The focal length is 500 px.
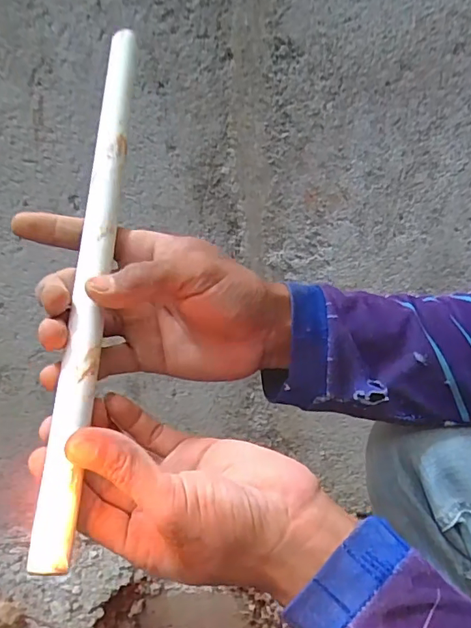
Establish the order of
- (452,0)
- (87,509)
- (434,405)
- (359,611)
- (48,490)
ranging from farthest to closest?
(452,0)
(434,405)
(87,509)
(48,490)
(359,611)

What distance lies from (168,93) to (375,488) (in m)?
0.557

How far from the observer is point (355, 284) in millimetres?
742

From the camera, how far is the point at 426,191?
708 mm

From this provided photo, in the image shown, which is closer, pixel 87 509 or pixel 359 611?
pixel 359 611

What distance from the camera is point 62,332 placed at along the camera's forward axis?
0.271m

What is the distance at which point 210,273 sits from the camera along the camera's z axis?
29.0 cm

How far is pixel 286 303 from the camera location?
0.327 metres

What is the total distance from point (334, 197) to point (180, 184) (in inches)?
8.50

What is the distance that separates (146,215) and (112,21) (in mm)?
236

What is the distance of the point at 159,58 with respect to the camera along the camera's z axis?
678mm

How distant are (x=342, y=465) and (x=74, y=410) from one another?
0.637 meters

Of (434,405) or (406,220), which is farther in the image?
(406,220)

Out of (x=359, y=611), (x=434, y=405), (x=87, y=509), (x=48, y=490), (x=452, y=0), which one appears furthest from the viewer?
(x=452, y=0)

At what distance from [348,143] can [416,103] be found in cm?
9.9

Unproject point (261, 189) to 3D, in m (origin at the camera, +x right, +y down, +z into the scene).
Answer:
(0.037, -0.171, 0.718)

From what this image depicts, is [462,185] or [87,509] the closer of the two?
[87,509]

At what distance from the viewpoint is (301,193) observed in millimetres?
721

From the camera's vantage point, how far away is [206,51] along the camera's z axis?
0.682m

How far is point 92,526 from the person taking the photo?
0.265 meters

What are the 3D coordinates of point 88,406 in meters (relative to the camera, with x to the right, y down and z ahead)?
(-0.078, 0.050, 0.265)

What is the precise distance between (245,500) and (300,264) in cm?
53.6

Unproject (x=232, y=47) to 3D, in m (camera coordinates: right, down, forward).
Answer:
(-0.004, -0.335, 0.672)
